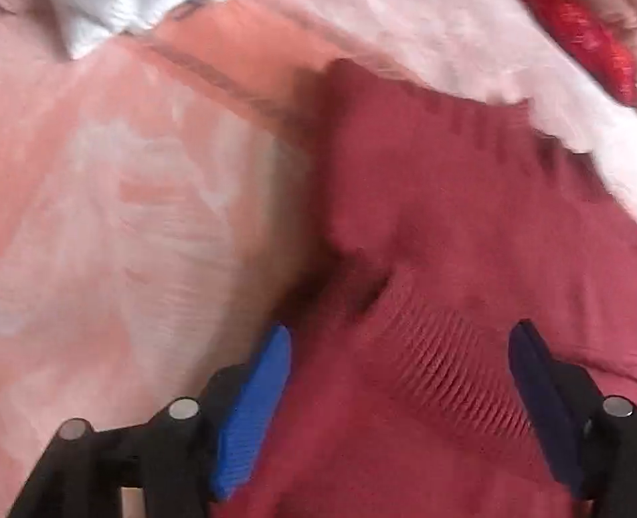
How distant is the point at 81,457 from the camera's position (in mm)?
67

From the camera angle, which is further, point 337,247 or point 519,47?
point 519,47

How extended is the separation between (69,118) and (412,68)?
288mm

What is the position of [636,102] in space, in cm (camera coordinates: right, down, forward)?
(54.6, -26.9, 51.9)

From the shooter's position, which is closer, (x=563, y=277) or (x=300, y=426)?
(x=300, y=426)

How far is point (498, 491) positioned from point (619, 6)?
0.781 meters

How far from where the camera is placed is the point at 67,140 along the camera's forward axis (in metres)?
0.221

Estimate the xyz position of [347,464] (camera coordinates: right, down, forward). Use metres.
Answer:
(0.011, 0.107, 0.195)

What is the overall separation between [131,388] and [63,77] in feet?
0.699

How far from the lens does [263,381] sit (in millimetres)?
98

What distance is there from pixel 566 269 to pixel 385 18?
0.293 m

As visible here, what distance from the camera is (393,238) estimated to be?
0.244m

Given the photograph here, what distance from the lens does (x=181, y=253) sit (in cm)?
22.2

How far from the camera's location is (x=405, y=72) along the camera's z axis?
0.331m

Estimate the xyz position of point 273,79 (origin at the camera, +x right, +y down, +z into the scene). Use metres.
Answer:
(-0.037, -0.131, 0.283)

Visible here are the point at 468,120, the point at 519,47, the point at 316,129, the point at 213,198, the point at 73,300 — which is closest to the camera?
the point at 73,300

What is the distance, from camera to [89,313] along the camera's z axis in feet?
0.634

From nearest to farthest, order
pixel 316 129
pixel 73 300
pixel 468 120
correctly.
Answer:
pixel 73 300
pixel 316 129
pixel 468 120

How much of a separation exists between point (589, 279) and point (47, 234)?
392 mm

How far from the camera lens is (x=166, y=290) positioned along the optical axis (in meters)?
0.212

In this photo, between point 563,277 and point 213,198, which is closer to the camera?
point 213,198

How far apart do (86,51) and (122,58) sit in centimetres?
3.0

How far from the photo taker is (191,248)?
22.4cm
